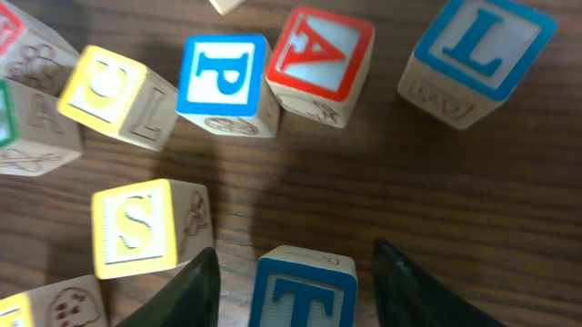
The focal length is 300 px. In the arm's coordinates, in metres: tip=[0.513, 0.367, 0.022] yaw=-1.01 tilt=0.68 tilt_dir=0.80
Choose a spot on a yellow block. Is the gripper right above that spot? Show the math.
Yellow block: at (105, 81)
Spot straight below the gripper: (287, 270)
Offset right in the image ≈ -0.069 m
Offset up in the image ≈ 0.067 m
Image right, in the arm's axes = (cos(yaw), sin(yaw)) = (cos(-1.01), sin(-1.01)) = (0.532, -0.847)
Image up, in the arm's axes = (-sin(yaw), cos(yaw)) = (0.847, 0.532)
Move = offset right × image right + offset up × image up = -0.069 × (0.532, -0.847) + 0.067 × (0.847, 0.532) = (0.020, 0.094) m
Target = tip + move = (0.513, 0.367) + (0.020, 0.094) = (0.533, 0.461) m
Distance to move = √(0.020² + 0.094²) = 0.096 m
Lined up (within 0.02 m)? 0.096 ≥ 0.02, so no
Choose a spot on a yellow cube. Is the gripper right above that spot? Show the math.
Yellow cube: at (152, 226)
Spot straight below the gripper: (287, 270)
Offset right in the image ≈ -0.044 m
Offset up in the image ≈ 0.014 m
Image right, in the arm's axes = (cos(yaw), sin(yaw)) = (cos(-1.01), sin(-1.01)) = (0.532, -0.847)
Image up, in the arm's axes = (-sin(yaw), cos(yaw)) = (0.847, 0.532)
Move = offset right × image right + offset up × image up = -0.044 × (0.532, -0.847) + 0.014 × (0.847, 0.532) = (-0.012, 0.045) m
Target = tip + move = (0.513, 0.367) + (-0.012, 0.045) = (0.501, 0.412) m
Distance to move = √((-0.012)² + 0.045²) = 0.047 m
Lined up (within 0.02 m)? 0.047 ≥ 0.02, so no
